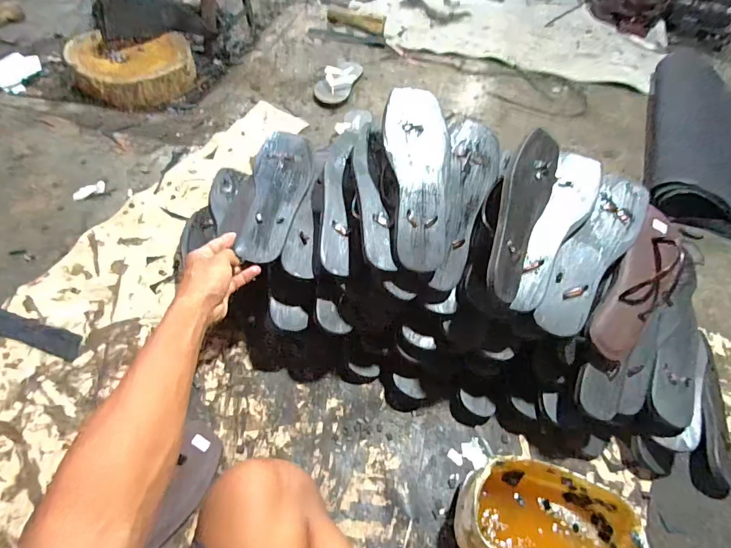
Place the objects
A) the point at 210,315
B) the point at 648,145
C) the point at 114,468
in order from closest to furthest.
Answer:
the point at 114,468 → the point at 210,315 → the point at 648,145

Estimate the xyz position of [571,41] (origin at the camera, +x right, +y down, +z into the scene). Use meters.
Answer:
(0.758, -0.858, 1.537)

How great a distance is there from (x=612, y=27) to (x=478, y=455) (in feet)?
5.607

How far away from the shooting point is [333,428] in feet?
2.086

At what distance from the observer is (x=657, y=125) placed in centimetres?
116.2

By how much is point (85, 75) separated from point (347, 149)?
0.947m

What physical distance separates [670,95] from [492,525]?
1250 mm

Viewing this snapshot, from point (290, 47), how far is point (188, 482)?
1309 millimetres

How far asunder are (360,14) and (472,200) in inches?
46.46

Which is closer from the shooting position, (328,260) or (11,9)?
(328,260)

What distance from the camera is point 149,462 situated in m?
0.332

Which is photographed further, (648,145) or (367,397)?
(648,145)

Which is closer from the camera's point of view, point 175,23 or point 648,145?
point 648,145

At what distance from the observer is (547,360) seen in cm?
62.0

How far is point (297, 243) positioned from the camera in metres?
0.609

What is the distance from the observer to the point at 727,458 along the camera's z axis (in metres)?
0.621

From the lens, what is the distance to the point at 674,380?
61.9 cm

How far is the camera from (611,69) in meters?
1.421

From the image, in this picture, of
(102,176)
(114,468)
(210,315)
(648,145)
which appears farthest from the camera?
(648,145)

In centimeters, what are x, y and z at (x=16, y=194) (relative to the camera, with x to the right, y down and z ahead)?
(-73.3, -16.8, 84.6)

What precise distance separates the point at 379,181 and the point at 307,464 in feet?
1.395

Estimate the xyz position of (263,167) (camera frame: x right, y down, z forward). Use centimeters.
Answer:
(-16.2, -16.9, 64.9)

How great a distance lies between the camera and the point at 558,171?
24.30 inches
